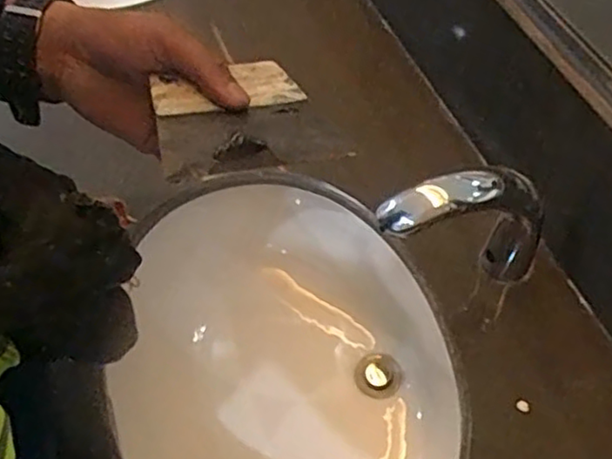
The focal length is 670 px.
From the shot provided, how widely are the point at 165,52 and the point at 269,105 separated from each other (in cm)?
6.8

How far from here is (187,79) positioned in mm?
397

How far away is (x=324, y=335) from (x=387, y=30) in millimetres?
425

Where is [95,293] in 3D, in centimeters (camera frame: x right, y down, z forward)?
(-13.0, 4.0, 41.4)

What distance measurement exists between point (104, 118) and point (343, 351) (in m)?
0.513

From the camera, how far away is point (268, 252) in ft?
2.804

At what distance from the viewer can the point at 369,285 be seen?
2.851 ft

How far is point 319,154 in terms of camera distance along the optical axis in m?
0.376

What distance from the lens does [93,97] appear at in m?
0.422

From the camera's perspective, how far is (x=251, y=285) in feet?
2.818

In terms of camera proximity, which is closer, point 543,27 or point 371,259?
point 543,27

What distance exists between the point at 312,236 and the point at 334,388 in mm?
195

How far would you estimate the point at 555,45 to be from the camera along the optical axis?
0.589m

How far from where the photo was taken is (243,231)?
33.50 inches

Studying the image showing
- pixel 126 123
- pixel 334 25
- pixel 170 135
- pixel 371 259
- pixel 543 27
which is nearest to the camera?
pixel 170 135

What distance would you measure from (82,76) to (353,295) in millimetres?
533

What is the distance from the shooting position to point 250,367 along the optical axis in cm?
82.5

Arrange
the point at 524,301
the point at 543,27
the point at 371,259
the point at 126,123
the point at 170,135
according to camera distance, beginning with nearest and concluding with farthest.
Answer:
the point at 170,135, the point at 126,123, the point at 543,27, the point at 524,301, the point at 371,259

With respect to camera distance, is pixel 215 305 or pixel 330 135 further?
pixel 215 305

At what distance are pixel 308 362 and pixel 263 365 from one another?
2.27 inches

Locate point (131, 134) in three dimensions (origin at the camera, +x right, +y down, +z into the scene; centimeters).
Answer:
(-11.3, -6.1, 43.2)

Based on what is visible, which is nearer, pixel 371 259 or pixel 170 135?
pixel 170 135

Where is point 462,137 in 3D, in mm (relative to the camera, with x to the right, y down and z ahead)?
(196, -115, 831)
